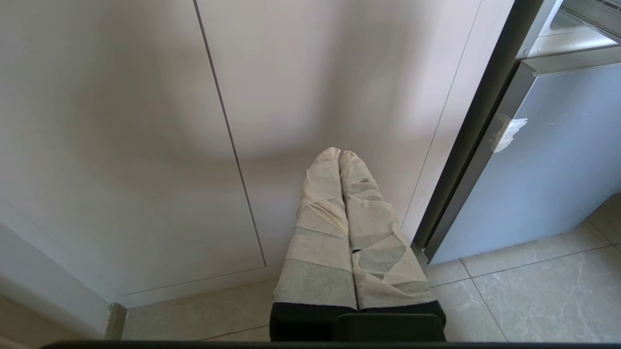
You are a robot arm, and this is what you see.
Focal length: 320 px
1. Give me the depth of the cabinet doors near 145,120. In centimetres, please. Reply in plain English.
In camera coordinates, the cabinet doors near 145,120 has a depth of 54.6 cm.
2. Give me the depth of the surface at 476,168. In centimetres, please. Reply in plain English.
In camera coordinates, the surface at 476,168 has a depth of 77.7 cm.
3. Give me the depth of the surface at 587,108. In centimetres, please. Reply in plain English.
In camera coordinates, the surface at 587,108 has a depth of 66.9 cm.
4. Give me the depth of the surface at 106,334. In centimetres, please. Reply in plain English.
In camera coordinates, the surface at 106,334 has a depth of 91.3 cm.
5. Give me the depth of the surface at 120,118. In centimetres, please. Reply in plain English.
In camera coordinates, the surface at 120,118 has a depth of 53.1 cm.
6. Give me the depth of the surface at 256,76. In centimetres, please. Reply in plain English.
In camera coordinates, the surface at 256,76 has a depth of 53.6 cm.
